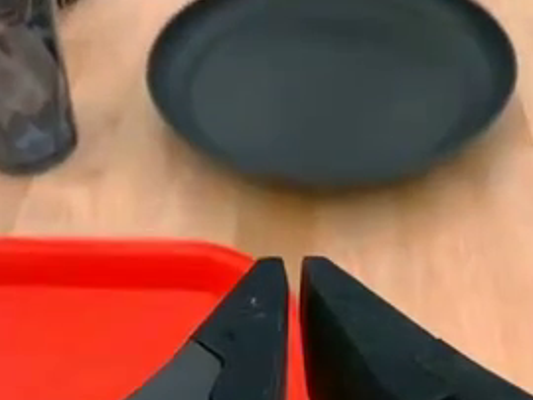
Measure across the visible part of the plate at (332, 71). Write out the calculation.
True size: about 24.6 cm
Edges: (149, 76), (516, 76)
Apparent size = 516 - 149 = 367 px
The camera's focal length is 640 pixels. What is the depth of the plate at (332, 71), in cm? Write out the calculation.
Distance from the camera = focal length * true size / apparent size = 640 * 24.6 / 367 = 42.9 cm
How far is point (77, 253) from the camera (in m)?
0.353
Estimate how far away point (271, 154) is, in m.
0.415
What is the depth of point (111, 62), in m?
0.519
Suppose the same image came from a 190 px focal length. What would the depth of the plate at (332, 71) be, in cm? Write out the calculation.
Distance from the camera = focal length * true size / apparent size = 190 * 24.6 / 367 = 12.7 cm
